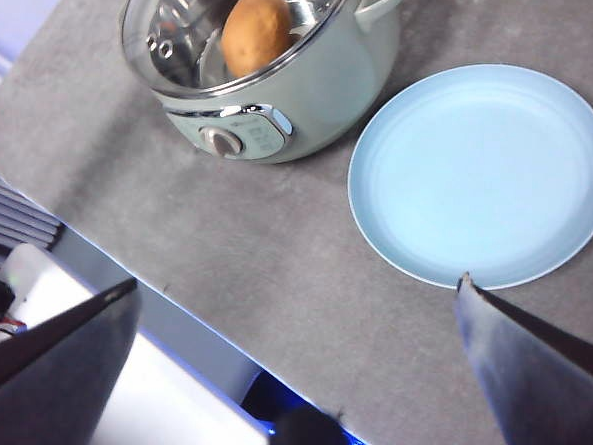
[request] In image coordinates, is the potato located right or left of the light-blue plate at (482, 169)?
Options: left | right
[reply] left
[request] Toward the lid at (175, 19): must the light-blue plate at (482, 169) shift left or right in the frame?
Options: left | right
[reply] left
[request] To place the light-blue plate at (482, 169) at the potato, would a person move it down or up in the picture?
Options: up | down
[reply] up
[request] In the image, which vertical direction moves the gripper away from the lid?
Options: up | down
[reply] down
